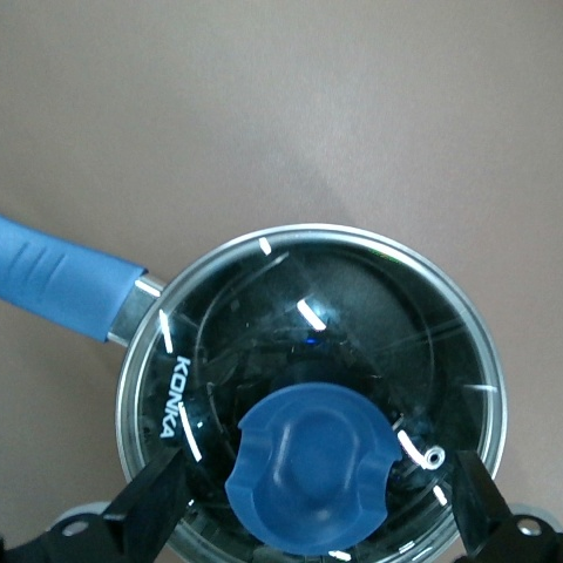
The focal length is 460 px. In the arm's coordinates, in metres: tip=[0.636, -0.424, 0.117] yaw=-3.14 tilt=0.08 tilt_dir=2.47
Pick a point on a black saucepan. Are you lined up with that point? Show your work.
Black saucepan: at (310, 386)
Spot straight below the gripper: (321, 458)
Offset right in the image ≈ -0.004 m
Offset up in the image ≈ 0.026 m
Image right, in the arm's axes = (cos(yaw), sin(yaw)) = (cos(-3.14), sin(-3.14)) = (-1.000, -0.002)
Image up, in the arm's axes = (-sin(yaw), cos(yaw)) = (0.002, -1.000)
Move = offset right * image right + offset up * image up = -0.004 * (-1.000, -0.002) + 0.026 * (0.002, -1.000) = (0.004, -0.026) m
Target = tip + move = (0.636, -0.424) + (0.004, -0.026) = (0.640, -0.450) m
Distance to move = sqrt(0.004^2 + (-0.026)^2) = 0.026 m
Lined up (within 0.02 m)? 0.026 >= 0.02, so no
